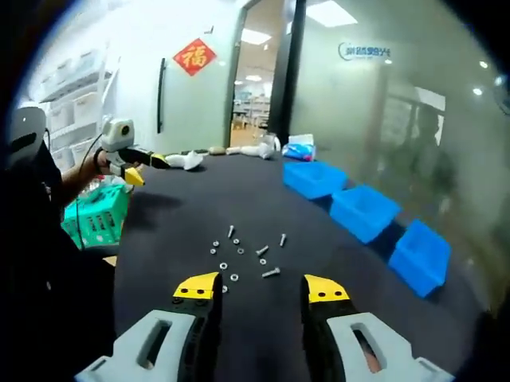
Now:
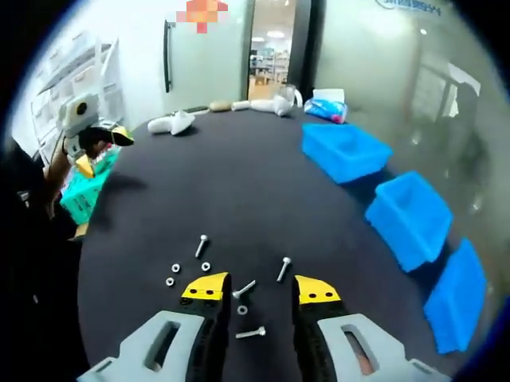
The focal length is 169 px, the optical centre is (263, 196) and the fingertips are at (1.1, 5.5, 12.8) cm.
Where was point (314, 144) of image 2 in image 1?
[291, 176]
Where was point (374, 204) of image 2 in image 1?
[333, 205]
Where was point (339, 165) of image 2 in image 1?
[310, 187]
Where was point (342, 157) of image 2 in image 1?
[312, 182]
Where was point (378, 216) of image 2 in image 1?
[338, 213]
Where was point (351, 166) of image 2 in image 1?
[319, 187]
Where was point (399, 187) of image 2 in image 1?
[353, 196]
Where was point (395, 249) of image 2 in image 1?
[354, 231]
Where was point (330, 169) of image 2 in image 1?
[304, 191]
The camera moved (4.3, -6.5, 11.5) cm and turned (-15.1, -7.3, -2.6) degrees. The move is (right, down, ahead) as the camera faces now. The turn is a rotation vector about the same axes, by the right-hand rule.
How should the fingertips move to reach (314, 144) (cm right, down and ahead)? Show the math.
Same point in image 1: (291, 176)
Lens distortion: too large to triangulate
Depth ~ 27.1 cm
Right of the camera ~ 8.7 cm
Down from the camera ~ -8.9 cm
Offset = (right, down, depth) - fingertips = (8.7, -8.9, 27.1) - (1.1, 5.5, 12.8) = (7.6, -14.4, 14.3) cm
Is that point where the fingertips would close? no
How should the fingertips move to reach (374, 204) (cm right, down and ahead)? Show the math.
Same point in image 1: (333, 205)
Lens distortion: noticeable, but triangulation still works here
With the camera's turn undone = (333, 205) rotated by (15.1, 7.3, 2.6) degrees = (362, 163)
Parallax in y = 163 - 204 = -41 px
Pixels from centre = 163 - 196 = -33 px
Depth = (focal length * move down - pixels from centre * move ahead) / parallax = (169 * (-6.5) - (-33) * 11.5) / (-41) = (-1098.5 - (-379.5)) / (-41) = -719 / (-41) = 17.5 cm
Right of the camera ~ 13.7 cm
Down from the camera ~ 1.0 cm
Offset = (right, down, depth) - fingertips = (13.7, 1.0, 17.5) - (1.1, 5.5, 12.8) = (12.6, -4.5, 4.7) cm
Is that point where the fingertips would close? no
